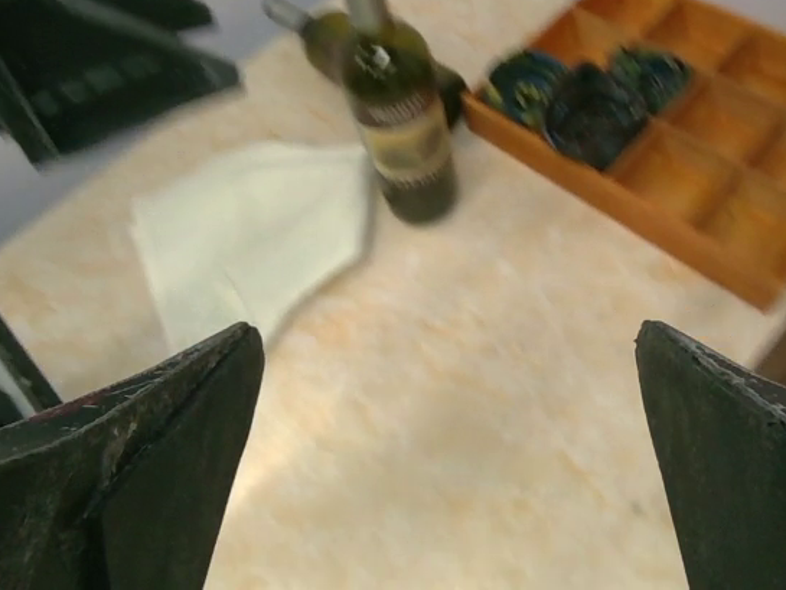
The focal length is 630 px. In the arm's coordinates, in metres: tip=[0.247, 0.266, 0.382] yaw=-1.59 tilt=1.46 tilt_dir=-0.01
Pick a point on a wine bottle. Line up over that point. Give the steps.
Wine bottle: pixel (400, 129)
Spot straight below the gripper: (508, 554)
Offset right in the image ≈ -0.067 m
Offset up in the image ≈ 0.281 m
Image right, in the arm's axes = (cos(yaw), sin(yaw)) = (cos(-1.59), sin(-1.59)) = (-0.019, -1.000)
Image up, in the arm's axes = (-sin(yaw), cos(yaw)) = (1.000, -0.019)
Move = offset right × image right + offset up × image up = -0.067 × (-0.019, -1.000) + 0.281 × (1.000, -0.019) = (0.282, 0.062) m
Target = tip + move = (0.247, 0.266) + (0.282, 0.062) = (0.529, 0.328) m
Distance to move = √(0.282² + 0.062²) = 0.289 m
Lined up already (within 0.02 m)? 0.289 ≥ 0.02, so no
